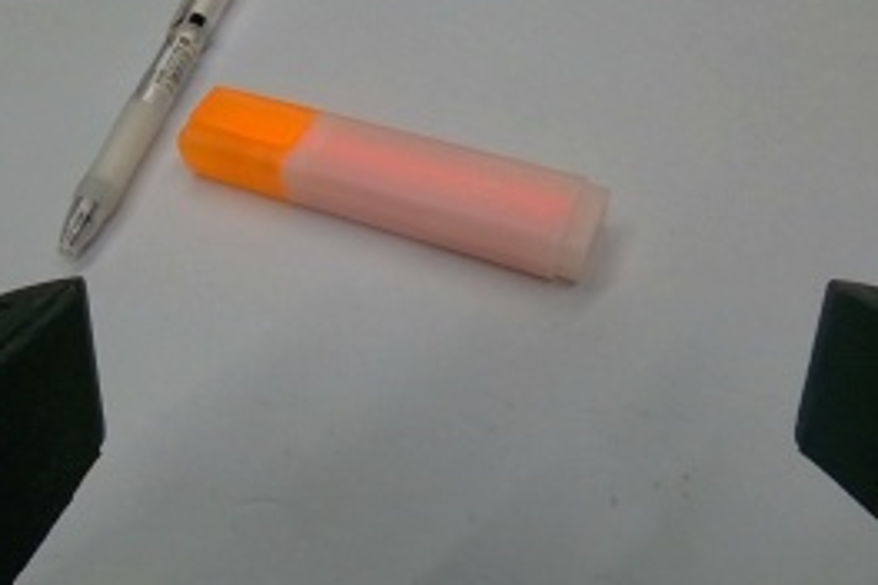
> How long is the highlighter, as best you can tell (inches)? A rough figure will do. Format: JSON
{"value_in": 4}
> How far is the highlighter seen at [507, 211] located from the orange cap seen at [247, 127] (inches)? A rough figure will do. Format: JSON
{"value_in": 3}
> Which of these is closer to the viewer: the highlighter or the pen? Format: JSON
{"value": "highlighter"}
